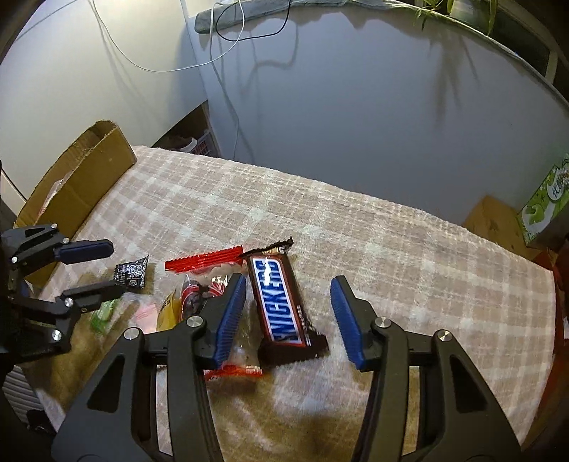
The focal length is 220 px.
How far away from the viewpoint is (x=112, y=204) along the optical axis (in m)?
0.21

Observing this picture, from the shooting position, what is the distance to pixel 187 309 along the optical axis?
107mm

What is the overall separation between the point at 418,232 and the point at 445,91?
442 mm

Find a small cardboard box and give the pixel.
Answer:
(491, 220)

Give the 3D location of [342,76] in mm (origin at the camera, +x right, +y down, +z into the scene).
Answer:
(137, -359, 430)

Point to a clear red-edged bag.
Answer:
(206, 281)

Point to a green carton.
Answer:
[544, 206]

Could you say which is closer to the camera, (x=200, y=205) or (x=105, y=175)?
(x=200, y=205)

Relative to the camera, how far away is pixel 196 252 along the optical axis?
163 mm

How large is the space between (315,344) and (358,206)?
0.11m

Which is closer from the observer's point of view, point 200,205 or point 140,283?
point 140,283

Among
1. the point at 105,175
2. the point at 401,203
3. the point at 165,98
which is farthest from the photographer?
the point at 401,203

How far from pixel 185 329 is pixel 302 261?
3.85 inches

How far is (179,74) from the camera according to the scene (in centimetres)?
48.6

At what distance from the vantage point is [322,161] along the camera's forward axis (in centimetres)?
67.8

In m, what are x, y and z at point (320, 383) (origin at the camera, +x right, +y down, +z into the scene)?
(0.021, 0.096, 0.105)

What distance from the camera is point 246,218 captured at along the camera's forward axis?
17.7 centimetres

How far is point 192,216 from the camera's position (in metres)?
0.18

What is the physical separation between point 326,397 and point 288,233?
4.73 inches

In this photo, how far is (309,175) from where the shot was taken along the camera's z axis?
751 millimetres
